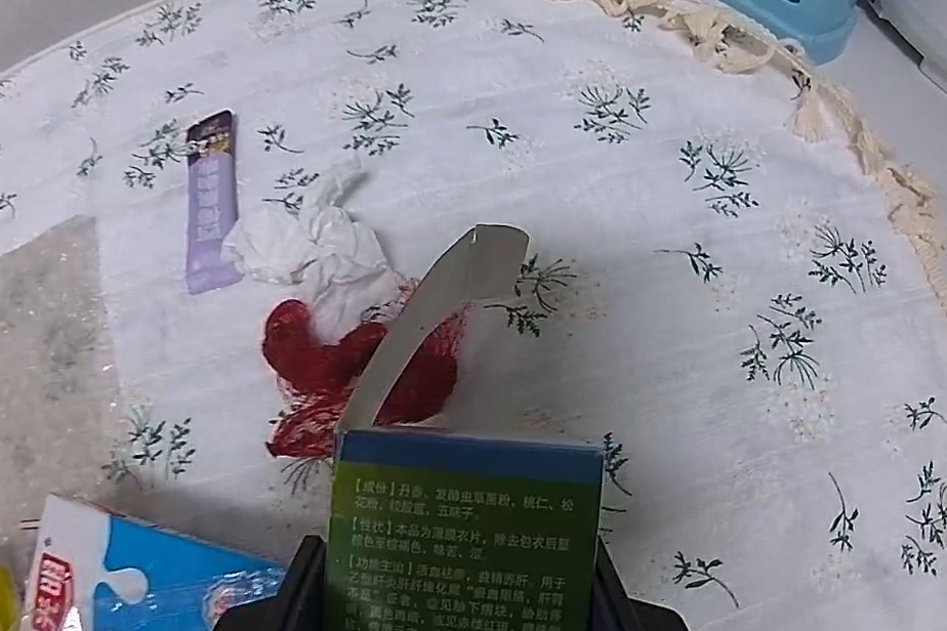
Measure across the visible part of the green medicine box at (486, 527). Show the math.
Actual span ≈ 4.5 cm
Edge pixels: (329, 516), (597, 536)
Span in pixels = sqrt((597 - 329)^2 + (536 - 516)^2) = 269 px
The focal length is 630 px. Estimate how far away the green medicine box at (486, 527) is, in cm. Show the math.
Depth = focal length * actual span / span in pixels = 630 * 4.5 / 269 = 10.5 cm
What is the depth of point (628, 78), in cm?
28.4
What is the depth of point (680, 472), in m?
0.222
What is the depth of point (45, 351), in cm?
26.0
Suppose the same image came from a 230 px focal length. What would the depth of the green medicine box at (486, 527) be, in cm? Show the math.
Depth = focal length * actual span / span in pixels = 230 * 4.5 / 269 = 3.8 cm
